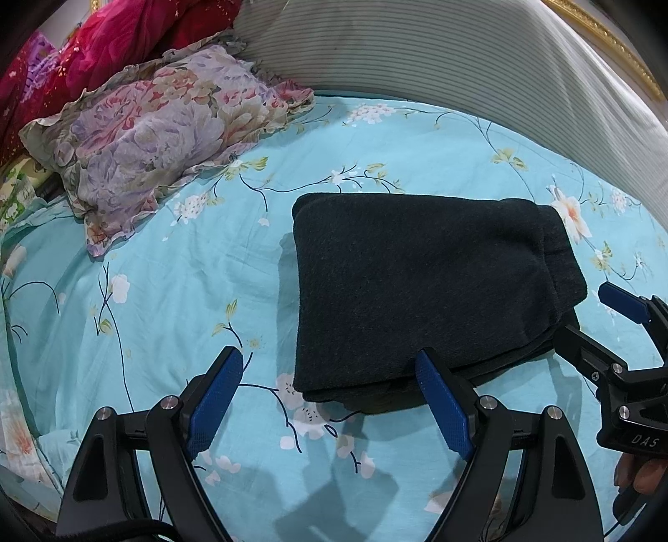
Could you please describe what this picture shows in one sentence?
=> A neatly folded dark garment lies on a light blue floral bedsheet, with black gripper jaws in the foreground and a floral pillow and pale headboard behind.
Which of the dark charcoal pants @ (418, 284) and the ruffled floral pillow @ (159, 138) is the camera farther from?
=> the ruffled floral pillow
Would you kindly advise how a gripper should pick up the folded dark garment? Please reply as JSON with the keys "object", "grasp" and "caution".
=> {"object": "folded dark garment", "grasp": "pinch all the folded layers together at one edge and lift slowly", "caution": "keep it supported so it does not unfold, and avoid catching the sheet underneath"}
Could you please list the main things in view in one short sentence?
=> A folded dark garment, a floral bedsheet, a ruffled floral pillow, red fabric, a pale striped headboard and black gripper parts with blue pads are in view.
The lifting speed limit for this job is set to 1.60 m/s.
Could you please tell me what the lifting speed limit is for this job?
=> 1.60 m/s
